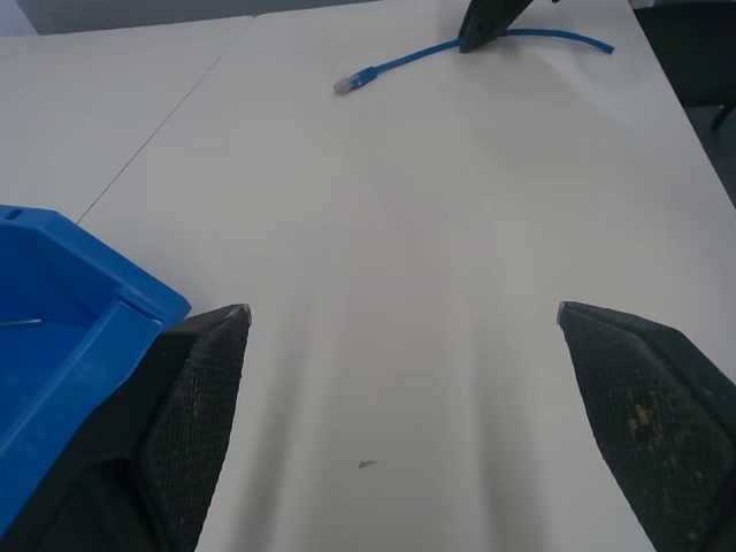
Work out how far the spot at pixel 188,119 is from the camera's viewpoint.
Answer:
around 39.5 cm
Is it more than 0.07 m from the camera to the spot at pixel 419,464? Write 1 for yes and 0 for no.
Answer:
1
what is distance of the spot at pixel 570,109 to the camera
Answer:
around 31.6 cm
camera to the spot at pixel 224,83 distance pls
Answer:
around 43.4 cm
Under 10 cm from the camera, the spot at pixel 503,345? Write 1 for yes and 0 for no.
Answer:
0
